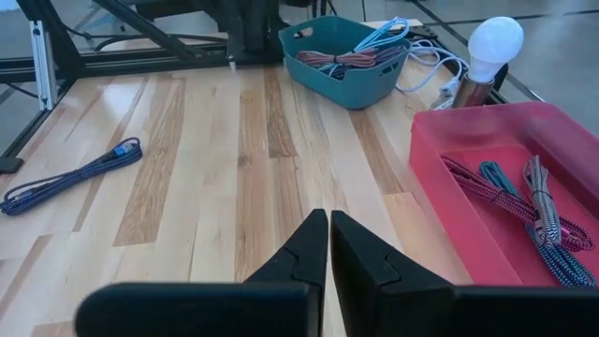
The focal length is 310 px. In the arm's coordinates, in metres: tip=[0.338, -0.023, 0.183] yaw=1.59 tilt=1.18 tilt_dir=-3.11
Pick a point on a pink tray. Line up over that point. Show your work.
Pink tray: at (506, 132)
Spot straight below the gripper: below the picture
Offset right in the picture ≈ 0.267 m
Offset up in the picture ≈ 0.273 m
Picture right, in the arm's axes = (cos(yaw), sin(yaw)) = (cos(1.59), sin(1.59)) = (-0.019, 1.000)
Picture up, in the arm's axes = (-sin(yaw), cos(yaw)) = (-1.000, -0.019)
Move = offset right × picture right + offset up × picture up = 0.267 × (-0.019, 1.000) + 0.273 × (-1.000, -0.019) = (-0.278, 0.262) m
New position = tip + move = (0.338, -0.023) + (-0.278, 0.262) = (0.060, 0.239) m
Length of the move = √((-0.278)² + 0.262²) = 0.382 m
Lined up before moving (within 0.02 m)? 0.382 ≥ 0.02, so no
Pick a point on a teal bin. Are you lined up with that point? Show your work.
Teal bin: at (367, 84)
Spot straight below the gripper: below the picture
Offset right in the picture ≈ 0.086 m
Offset up in the picture ≈ 0.360 m
Picture right, in the arm's axes = (cos(yaw), sin(yaw)) = (cos(1.59), sin(1.59)) = (-0.019, 1.000)
Picture up, in the arm's axes = (-sin(yaw), cos(yaw)) = (-1.000, -0.019)
Move = offset right × picture right + offset up × picture up = 0.086 × (-0.019, 1.000) + 0.360 × (-1.000, -0.019) = (-0.362, 0.079) m
New position = tip + move = (0.338, -0.023) + (-0.362, 0.079) = (-0.024, 0.056) m
Length of the move = √((-0.362)² + 0.079²) = 0.371 m
Lined up (within 0.02 m)? 0.371 ≥ 0.02, so no
